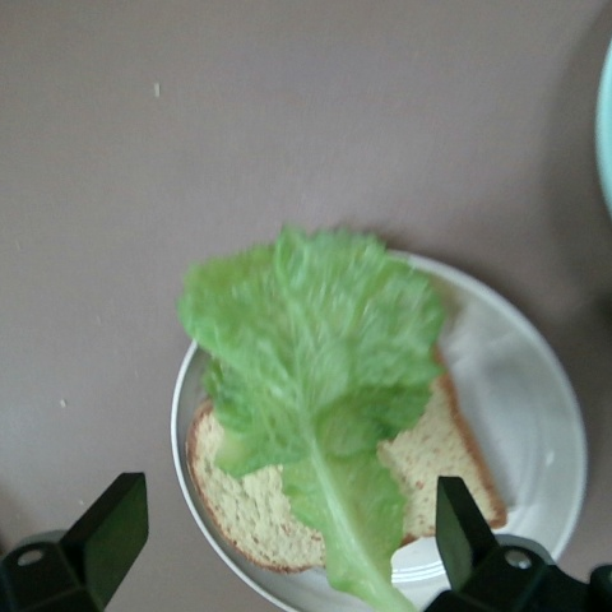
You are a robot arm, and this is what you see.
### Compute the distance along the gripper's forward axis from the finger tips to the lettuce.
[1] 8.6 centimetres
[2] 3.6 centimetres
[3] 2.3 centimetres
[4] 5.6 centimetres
4

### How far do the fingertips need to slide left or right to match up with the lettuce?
Right by 0.6 centimetres.

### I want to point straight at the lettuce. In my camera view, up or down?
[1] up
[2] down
1

